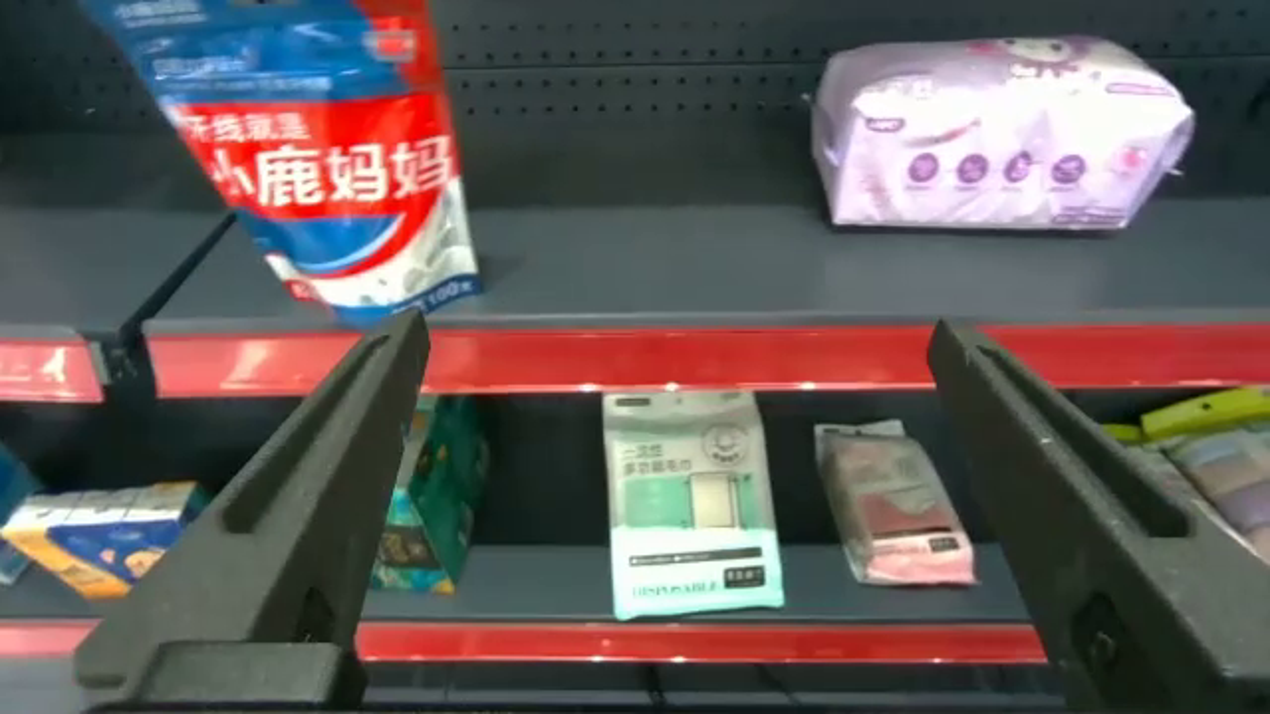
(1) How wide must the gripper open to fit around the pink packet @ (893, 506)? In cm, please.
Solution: 12.8cm
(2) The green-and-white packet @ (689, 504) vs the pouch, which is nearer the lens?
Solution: the pouch
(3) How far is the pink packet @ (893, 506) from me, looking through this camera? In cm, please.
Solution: 73.9cm
